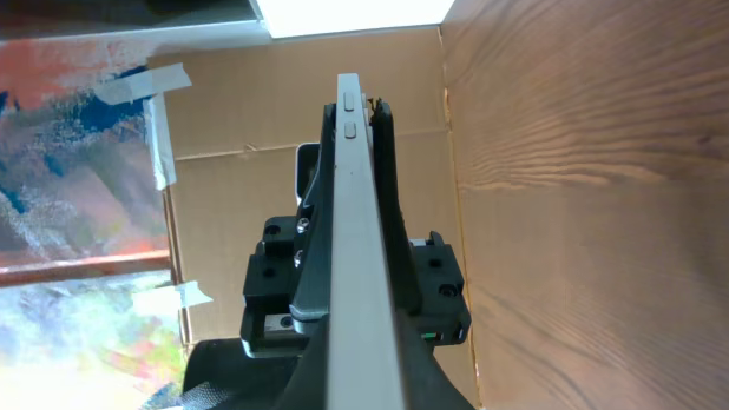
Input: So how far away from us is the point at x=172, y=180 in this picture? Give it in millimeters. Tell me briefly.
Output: Seen from the camera, the point at x=172, y=180 lies at a depth of 769 mm.
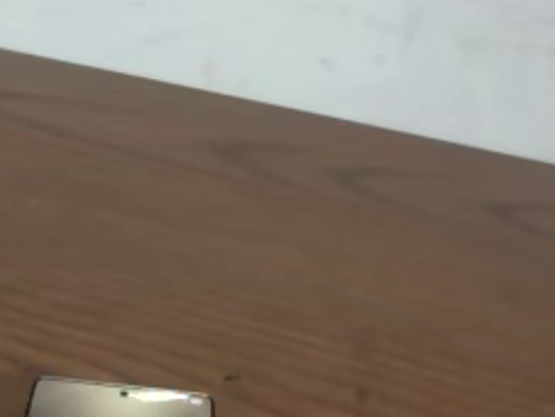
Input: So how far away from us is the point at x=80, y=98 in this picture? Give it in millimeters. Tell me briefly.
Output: Seen from the camera, the point at x=80, y=98 lies at a depth of 552 mm.
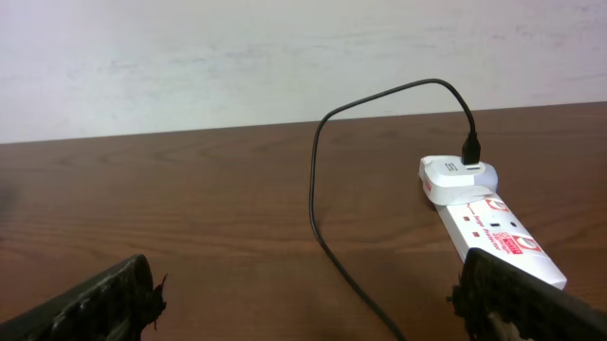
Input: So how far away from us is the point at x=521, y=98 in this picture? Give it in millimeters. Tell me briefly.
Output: Seen from the camera, the point at x=521, y=98 lies at a depth of 575 mm.
